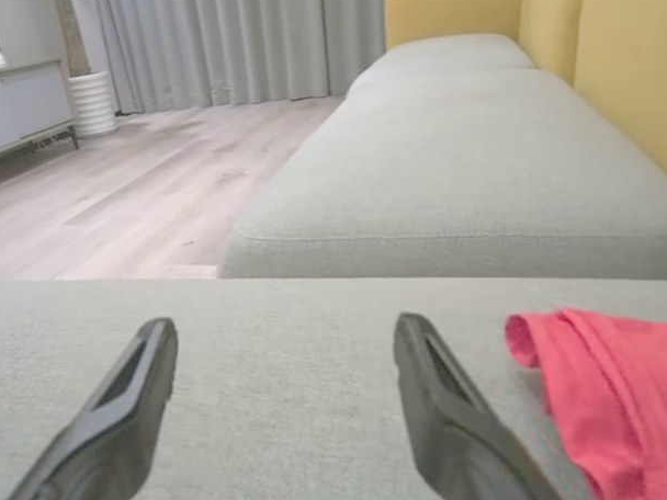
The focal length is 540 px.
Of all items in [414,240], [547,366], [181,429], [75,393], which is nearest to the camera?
[547,366]

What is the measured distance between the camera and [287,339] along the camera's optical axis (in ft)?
1.157

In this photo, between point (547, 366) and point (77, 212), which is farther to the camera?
point (77, 212)

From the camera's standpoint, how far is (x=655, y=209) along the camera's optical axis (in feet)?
2.028

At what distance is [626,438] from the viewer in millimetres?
215

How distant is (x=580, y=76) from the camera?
55.60 inches

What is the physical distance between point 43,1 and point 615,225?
383.0 cm

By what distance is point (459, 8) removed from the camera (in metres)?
2.749

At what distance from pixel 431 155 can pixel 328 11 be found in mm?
3321

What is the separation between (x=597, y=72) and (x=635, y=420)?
4.021ft

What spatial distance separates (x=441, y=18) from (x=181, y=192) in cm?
161.0

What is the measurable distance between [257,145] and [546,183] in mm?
2208

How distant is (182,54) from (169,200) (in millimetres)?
2380

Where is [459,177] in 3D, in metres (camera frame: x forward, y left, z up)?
(0.699, -0.154, 0.090)

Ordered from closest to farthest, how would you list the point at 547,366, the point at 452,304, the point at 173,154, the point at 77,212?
1. the point at 547,366
2. the point at 452,304
3. the point at 77,212
4. the point at 173,154

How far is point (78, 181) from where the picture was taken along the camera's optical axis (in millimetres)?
2436

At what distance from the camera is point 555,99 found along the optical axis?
3.616ft

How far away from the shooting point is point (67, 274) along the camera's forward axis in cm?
144.6

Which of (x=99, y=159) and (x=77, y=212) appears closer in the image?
(x=77, y=212)

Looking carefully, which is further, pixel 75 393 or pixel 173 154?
pixel 173 154

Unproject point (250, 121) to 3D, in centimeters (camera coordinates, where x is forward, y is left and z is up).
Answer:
(334.8, 51.6, 79.1)

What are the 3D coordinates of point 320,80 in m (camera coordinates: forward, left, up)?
(3.920, 0.101, 1.194)

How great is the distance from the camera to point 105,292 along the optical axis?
0.471 metres
